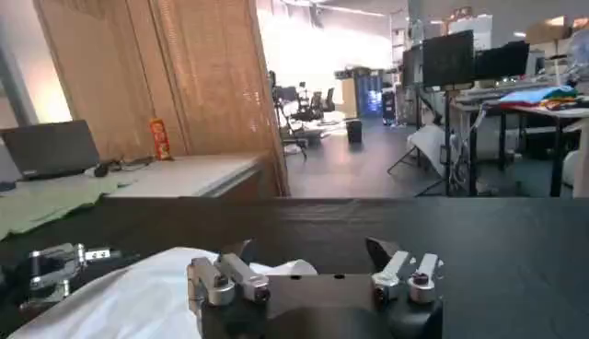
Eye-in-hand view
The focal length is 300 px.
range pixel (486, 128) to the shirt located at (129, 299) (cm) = 454
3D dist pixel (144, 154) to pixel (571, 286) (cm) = 190
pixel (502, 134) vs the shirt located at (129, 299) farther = pixel (502, 134)
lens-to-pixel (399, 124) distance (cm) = 636
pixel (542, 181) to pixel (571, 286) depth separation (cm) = 227
